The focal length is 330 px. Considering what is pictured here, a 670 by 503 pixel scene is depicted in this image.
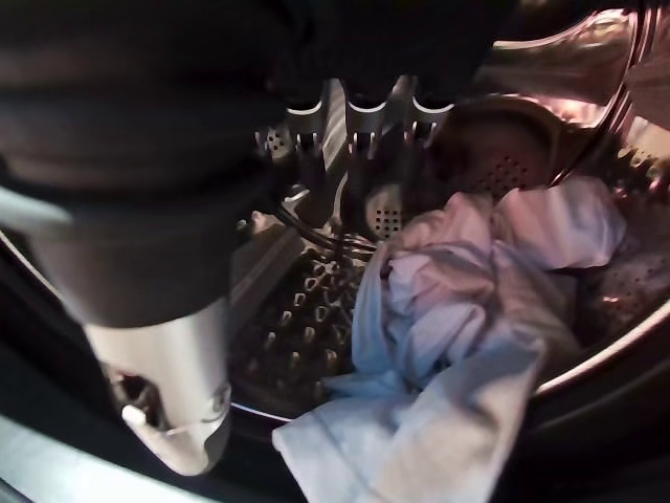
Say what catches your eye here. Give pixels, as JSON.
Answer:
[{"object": "pale garment", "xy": [462, 313]}]

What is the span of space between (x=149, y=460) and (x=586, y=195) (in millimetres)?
288

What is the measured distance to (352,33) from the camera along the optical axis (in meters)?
0.062

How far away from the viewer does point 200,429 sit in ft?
0.268

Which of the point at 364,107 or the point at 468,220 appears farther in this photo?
the point at 468,220

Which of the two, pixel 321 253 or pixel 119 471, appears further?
pixel 321 253

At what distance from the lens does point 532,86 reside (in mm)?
327

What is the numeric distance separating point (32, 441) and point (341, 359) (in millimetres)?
236

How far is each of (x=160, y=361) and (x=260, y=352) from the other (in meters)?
0.288

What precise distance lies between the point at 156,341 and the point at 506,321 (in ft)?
0.655

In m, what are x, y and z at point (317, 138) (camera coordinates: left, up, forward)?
(0.001, 0.053, 0.137)

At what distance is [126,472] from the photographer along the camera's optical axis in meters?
0.135

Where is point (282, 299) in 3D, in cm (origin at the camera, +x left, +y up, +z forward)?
(4.5, -3.8, 39.7)

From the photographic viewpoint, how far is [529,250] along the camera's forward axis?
250 mm

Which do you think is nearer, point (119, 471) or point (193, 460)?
point (193, 460)

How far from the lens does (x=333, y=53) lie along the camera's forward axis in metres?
0.067

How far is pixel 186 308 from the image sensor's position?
0.065m

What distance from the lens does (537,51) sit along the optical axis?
30.5 cm
